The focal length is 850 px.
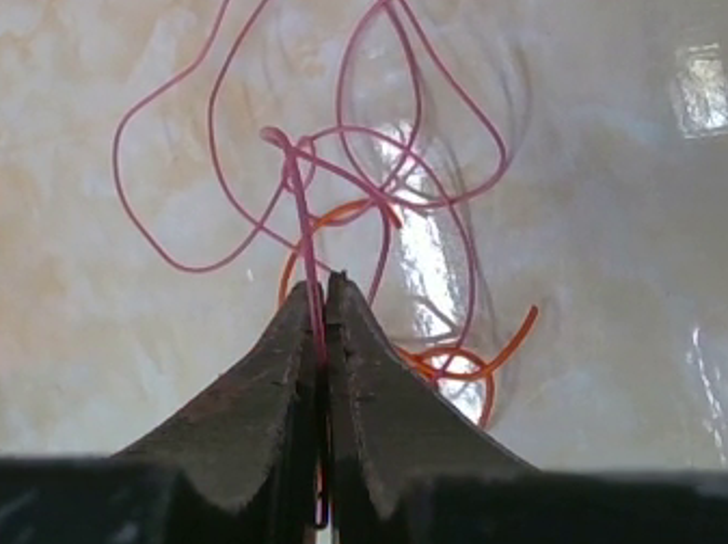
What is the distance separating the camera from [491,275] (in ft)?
0.677

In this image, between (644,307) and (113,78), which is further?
(113,78)

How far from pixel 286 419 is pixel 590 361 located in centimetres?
12.5

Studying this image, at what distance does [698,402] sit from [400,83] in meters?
0.099

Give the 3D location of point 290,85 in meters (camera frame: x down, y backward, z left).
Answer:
(-0.051, -0.225, 0.020)

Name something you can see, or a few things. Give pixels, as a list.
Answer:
- orange cable [461, 355]
- pink cable [286, 70]

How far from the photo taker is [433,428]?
86mm

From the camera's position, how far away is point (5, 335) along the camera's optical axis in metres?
0.335

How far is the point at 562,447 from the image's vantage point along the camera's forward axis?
0.208m

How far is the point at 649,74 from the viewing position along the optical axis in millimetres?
173

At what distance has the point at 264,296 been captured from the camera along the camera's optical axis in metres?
0.251

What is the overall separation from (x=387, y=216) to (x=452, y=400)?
0.050 m

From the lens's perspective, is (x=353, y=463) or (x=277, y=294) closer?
(x=353, y=463)

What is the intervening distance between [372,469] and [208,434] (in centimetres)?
1.9

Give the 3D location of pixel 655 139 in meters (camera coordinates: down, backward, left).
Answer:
(-0.028, -0.176, -0.061)

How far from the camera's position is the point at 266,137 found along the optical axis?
23.5 centimetres

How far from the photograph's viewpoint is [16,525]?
33mm

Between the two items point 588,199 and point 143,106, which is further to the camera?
point 143,106
